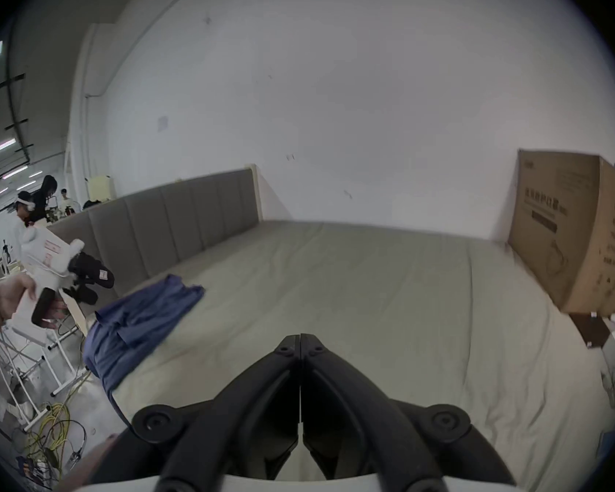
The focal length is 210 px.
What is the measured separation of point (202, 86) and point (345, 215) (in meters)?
1.448

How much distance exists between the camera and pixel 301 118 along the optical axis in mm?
1010

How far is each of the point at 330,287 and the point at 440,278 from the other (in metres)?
0.349

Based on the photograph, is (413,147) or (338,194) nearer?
(413,147)

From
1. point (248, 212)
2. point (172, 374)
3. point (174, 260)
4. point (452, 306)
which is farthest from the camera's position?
point (248, 212)

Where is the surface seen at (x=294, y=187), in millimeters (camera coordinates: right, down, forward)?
(-76, -348, 1193)

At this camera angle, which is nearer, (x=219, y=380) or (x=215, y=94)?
(x=219, y=380)

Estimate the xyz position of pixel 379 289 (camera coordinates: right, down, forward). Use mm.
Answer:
(200, 117, 542)

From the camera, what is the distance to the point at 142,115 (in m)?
1.520

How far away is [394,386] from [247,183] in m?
1.203

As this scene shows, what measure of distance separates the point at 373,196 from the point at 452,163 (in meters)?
0.446

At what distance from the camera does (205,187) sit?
35.60 inches

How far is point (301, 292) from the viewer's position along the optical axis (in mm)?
560

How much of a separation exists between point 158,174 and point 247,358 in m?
2.200

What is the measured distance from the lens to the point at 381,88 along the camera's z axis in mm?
789

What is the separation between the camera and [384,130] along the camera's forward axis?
0.873 meters

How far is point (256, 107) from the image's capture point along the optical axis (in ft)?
3.534

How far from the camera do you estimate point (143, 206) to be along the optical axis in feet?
2.052

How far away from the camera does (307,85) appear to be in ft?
3.003

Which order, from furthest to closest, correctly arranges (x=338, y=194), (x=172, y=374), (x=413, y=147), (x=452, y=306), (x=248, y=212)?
(x=248, y=212)
(x=338, y=194)
(x=413, y=147)
(x=452, y=306)
(x=172, y=374)

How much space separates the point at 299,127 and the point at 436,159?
73.9cm

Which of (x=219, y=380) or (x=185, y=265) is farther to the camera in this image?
(x=185, y=265)

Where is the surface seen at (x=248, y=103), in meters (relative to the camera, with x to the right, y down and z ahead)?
(-0.359, -0.906, 1.082)
